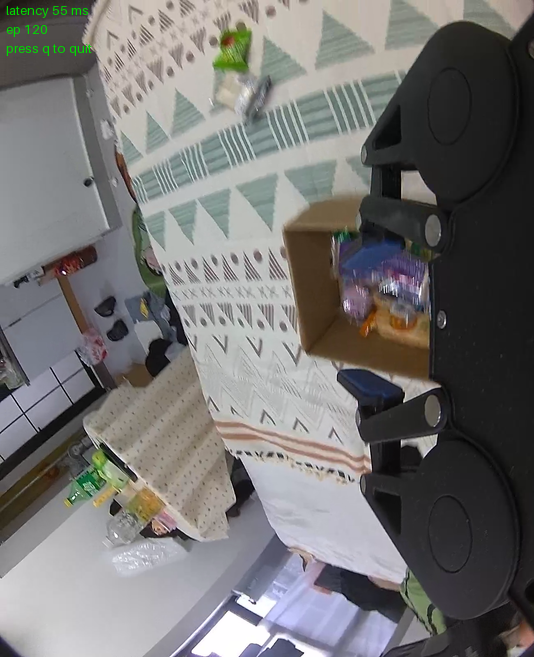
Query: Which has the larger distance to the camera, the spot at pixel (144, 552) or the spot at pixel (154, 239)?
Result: the spot at pixel (144, 552)
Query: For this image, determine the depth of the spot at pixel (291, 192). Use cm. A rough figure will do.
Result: 36 cm
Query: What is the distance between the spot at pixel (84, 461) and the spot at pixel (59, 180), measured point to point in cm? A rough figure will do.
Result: 251 cm
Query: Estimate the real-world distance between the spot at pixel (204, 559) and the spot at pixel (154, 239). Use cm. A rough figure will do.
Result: 163 cm
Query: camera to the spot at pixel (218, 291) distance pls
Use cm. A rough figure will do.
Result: 54 cm
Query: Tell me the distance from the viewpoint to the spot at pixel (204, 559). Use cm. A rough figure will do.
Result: 127 cm
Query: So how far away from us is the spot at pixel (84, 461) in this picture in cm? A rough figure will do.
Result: 234 cm
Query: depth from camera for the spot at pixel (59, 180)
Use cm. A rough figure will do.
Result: 110 cm
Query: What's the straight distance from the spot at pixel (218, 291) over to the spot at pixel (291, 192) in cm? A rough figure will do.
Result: 24 cm
